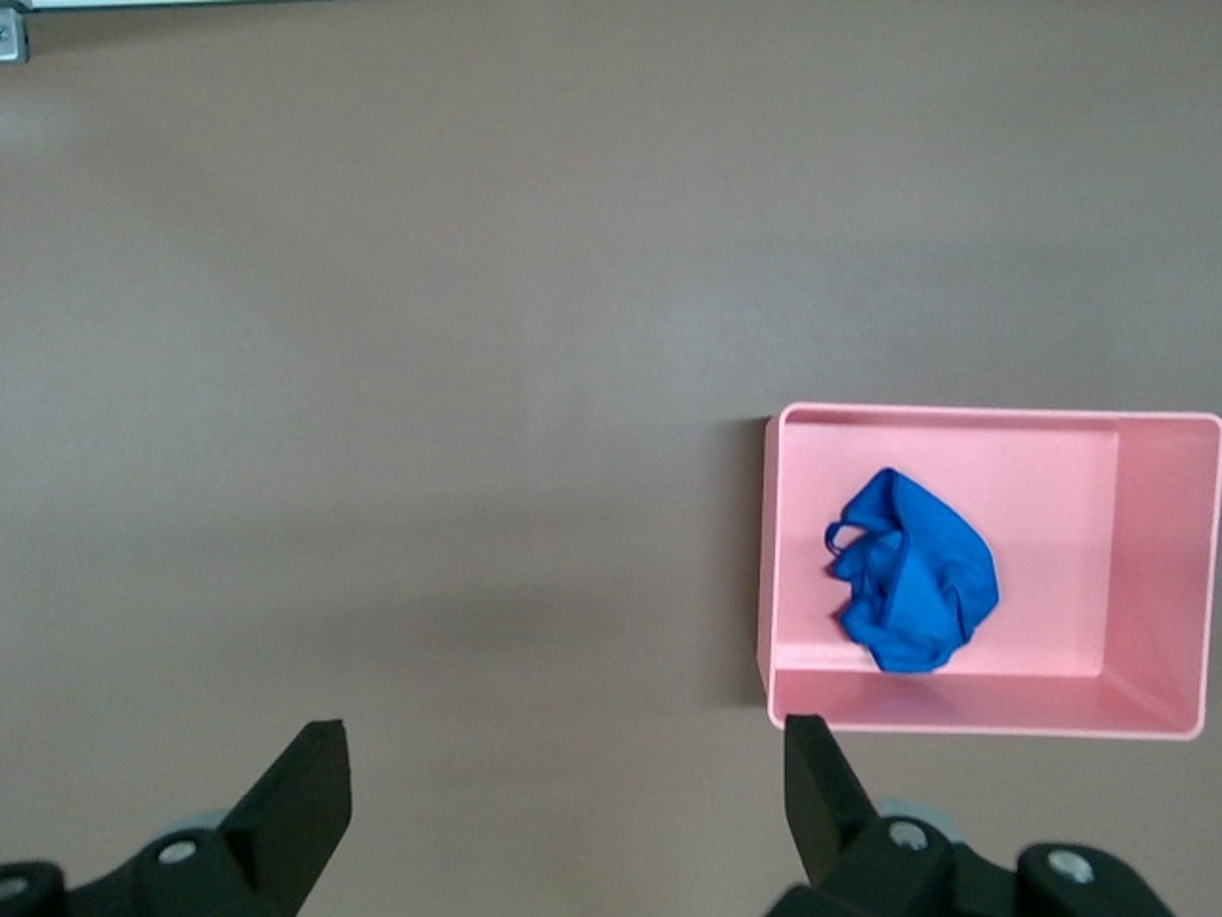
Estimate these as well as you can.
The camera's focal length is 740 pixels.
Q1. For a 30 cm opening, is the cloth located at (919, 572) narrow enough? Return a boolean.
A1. true

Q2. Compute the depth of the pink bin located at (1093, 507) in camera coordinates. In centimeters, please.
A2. 63.0

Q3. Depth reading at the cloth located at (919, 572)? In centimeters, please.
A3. 58.9

